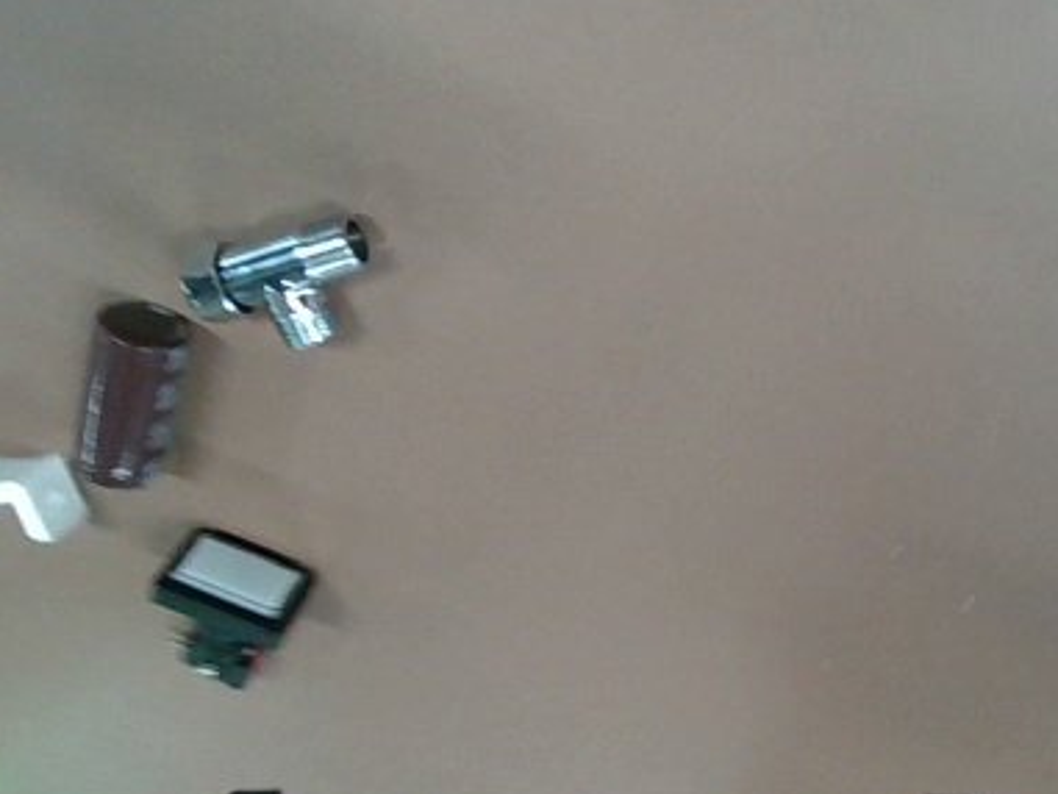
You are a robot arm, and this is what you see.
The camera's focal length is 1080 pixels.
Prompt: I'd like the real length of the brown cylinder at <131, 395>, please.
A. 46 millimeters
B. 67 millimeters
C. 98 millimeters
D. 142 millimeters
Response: B

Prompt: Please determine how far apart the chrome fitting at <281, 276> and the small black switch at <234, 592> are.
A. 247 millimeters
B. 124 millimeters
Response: B

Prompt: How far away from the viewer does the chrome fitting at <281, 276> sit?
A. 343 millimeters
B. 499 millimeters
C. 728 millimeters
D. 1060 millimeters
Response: A

